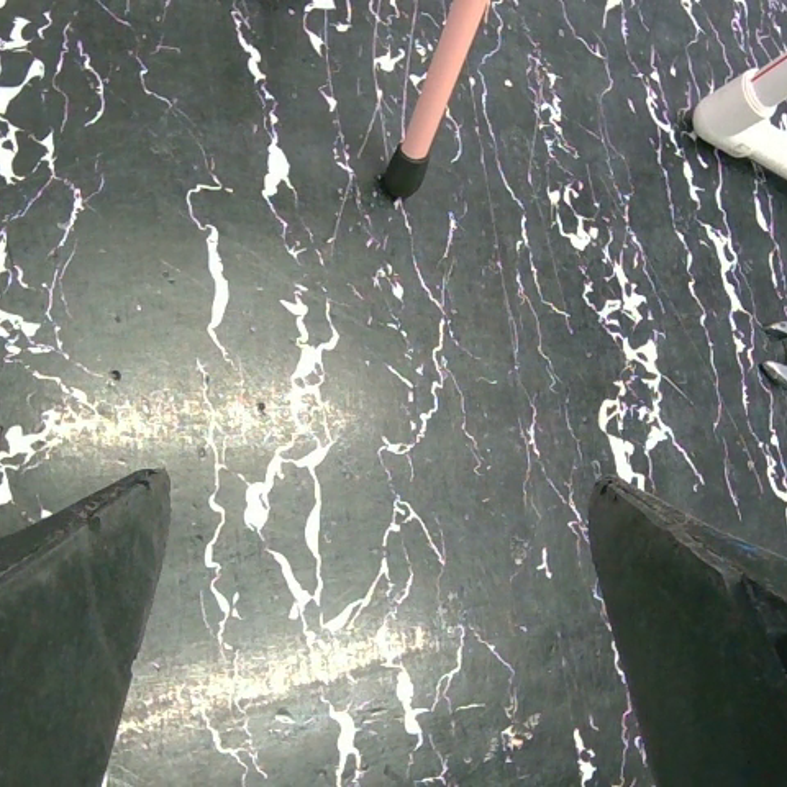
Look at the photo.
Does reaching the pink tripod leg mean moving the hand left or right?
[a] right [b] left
[a]
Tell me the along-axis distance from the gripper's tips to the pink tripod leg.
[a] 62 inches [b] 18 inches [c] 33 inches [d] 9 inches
[d]
